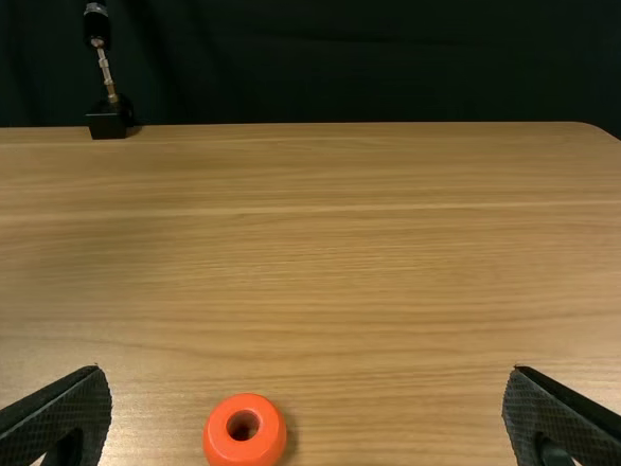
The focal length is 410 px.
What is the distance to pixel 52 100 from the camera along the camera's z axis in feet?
2.251

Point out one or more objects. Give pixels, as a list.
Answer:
- orange ring (224, 449)

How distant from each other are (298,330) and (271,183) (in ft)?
0.696

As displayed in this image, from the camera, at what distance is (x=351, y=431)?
0.759 ft

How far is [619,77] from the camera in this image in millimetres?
661

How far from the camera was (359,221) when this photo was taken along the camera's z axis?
400 mm

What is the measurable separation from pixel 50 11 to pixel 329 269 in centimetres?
61.1

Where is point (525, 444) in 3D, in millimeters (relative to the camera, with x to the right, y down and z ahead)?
(45, 44, 85)

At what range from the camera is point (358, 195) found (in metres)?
0.442

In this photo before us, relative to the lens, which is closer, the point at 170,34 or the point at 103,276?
the point at 103,276

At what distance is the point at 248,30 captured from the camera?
0.636m

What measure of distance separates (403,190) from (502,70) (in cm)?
36.2

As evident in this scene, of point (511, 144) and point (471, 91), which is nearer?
point (511, 144)

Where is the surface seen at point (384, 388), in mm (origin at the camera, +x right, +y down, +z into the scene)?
(46, 97, 255)

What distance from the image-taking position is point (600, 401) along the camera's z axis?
248mm

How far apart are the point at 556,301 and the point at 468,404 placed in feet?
0.422

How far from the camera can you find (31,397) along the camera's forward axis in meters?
0.074

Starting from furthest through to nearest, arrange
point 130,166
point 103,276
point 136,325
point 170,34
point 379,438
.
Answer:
point 170,34
point 130,166
point 103,276
point 136,325
point 379,438
